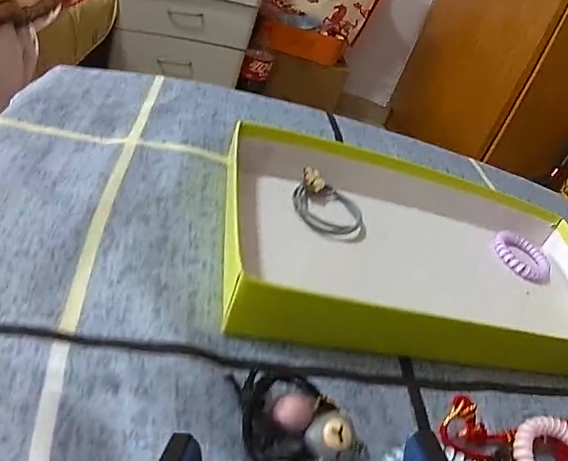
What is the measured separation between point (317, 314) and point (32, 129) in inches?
9.04

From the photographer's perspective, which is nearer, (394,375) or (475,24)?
(394,375)

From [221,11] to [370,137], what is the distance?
99.9cm

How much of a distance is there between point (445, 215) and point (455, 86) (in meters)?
1.16

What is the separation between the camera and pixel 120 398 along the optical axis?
166 millimetres

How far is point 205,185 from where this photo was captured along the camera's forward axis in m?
0.29

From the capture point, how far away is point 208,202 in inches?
11.08

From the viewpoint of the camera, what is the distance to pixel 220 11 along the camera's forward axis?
1.24 metres

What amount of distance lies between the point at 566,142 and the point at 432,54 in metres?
0.63

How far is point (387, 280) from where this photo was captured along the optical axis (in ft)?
0.89

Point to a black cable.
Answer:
(29, 329)

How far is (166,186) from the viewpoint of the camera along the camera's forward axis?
28.1 centimetres

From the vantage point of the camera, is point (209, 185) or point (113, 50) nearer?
point (209, 185)

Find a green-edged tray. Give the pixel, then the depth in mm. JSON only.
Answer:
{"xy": [424, 332], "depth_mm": 213}

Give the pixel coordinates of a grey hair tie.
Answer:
(328,216)

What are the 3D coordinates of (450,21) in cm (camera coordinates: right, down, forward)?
(54.0, -72.3, 147.2)

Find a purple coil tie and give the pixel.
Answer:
[521,255]

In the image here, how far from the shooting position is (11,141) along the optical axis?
0.28 m

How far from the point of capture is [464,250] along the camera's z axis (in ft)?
1.07

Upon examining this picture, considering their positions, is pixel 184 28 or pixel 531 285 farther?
pixel 184 28

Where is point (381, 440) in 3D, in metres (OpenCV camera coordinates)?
(0.040, 0.086, 0.185)
